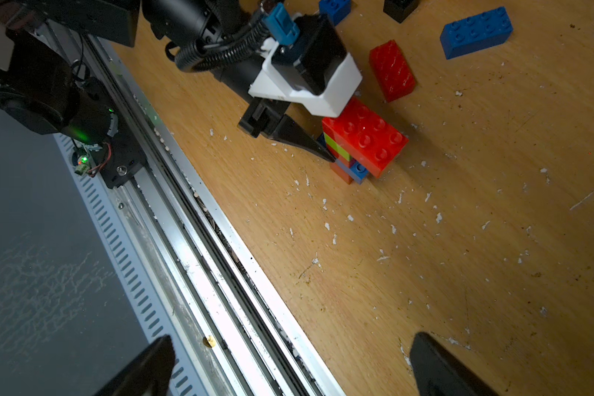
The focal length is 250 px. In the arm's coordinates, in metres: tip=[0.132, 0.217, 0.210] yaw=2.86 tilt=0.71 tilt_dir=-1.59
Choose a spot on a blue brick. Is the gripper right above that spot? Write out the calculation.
Blue brick: at (480, 31)
Going straight down, the gripper lands at: (325, 294)
Error right in the image ≈ 0.184 m
Error up in the image ≈ 0.276 m
Image right, in the arm's axes = (cos(yaw), sin(yaw)) = (cos(2.86), sin(2.86)) = (-0.961, 0.278)
Image up, in the arm's axes = (-sin(yaw), cos(yaw)) = (-0.278, -0.961)
Move = error right × image right + error up × image up = 0.184 × (-0.961, 0.278) + 0.276 × (-0.278, -0.961) = (-0.254, -0.214) m
Goal = tip + move = (0.132, 0.217) + (-0.254, -0.214) = (-0.122, 0.003) m
Distance to move = √((-0.254)² + (-0.214)²) = 0.332 m
Lined up (within 0.02 m)? 0.332 ≥ 0.02, so no
